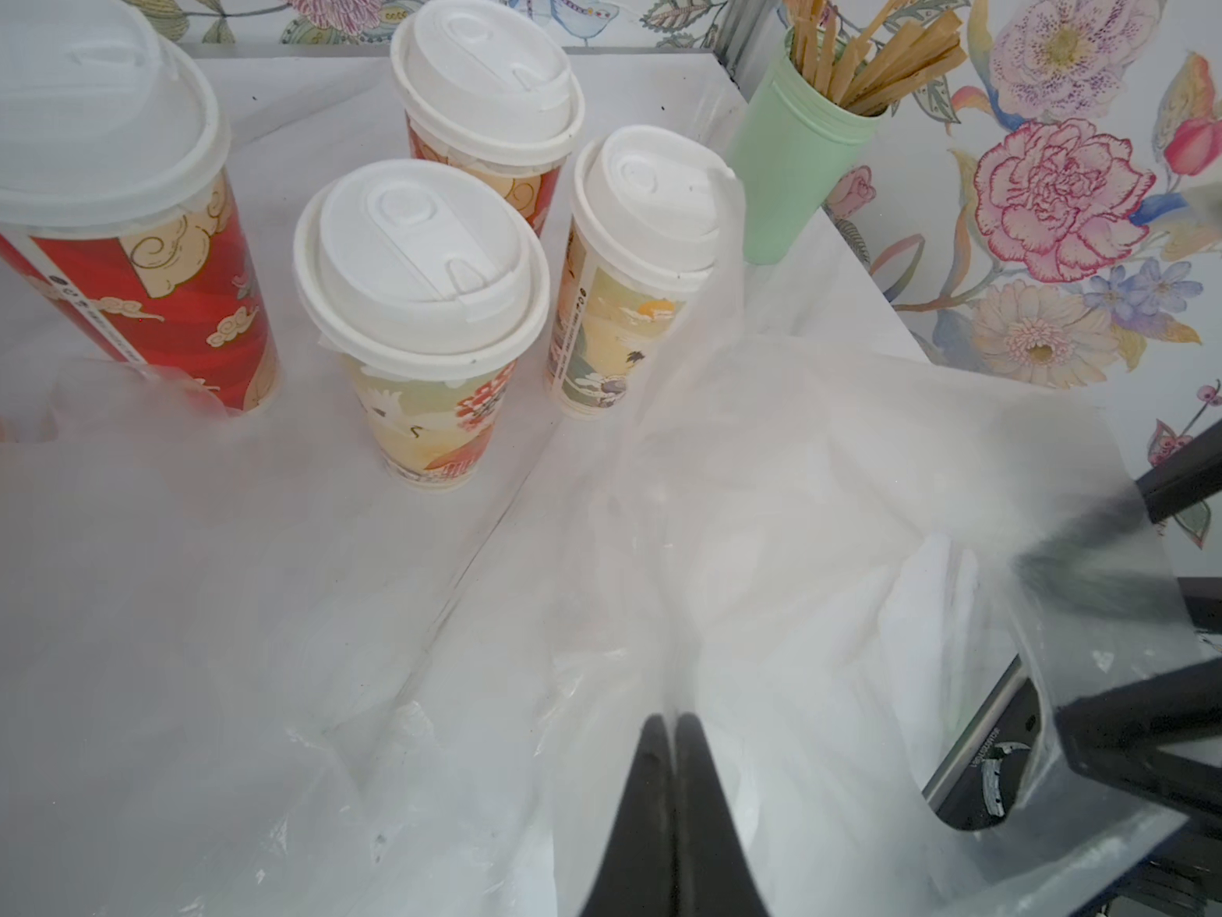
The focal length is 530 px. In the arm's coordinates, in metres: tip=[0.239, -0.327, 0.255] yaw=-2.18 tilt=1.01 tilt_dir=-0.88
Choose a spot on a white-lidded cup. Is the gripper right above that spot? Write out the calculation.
White-lidded cup: at (119, 278)
Spot straight below the gripper: (507, 744)
Error right in the picture ≈ -0.174 m
Error up in the picture ≈ 0.143 m
Picture right, in the arm's axes = (cos(yaw), sin(yaw)) = (cos(-2.18), sin(-2.18)) = (-0.572, -0.820)
Picture up, in the arm's axes = (-sin(yaw), cos(yaw)) = (0.820, -0.572)
Move = error right × picture right + error up × picture up = -0.174 × (-0.572, -0.820) + 0.143 × (0.820, -0.572) = (0.217, 0.061) m
Goal = tip + move = (0.239, -0.327) + (0.217, 0.061) = (0.456, -0.266) m
Distance to move = √(0.217² + 0.061²) = 0.225 m
Lined up (within 0.02 m)? 0.225 ≥ 0.02, so no
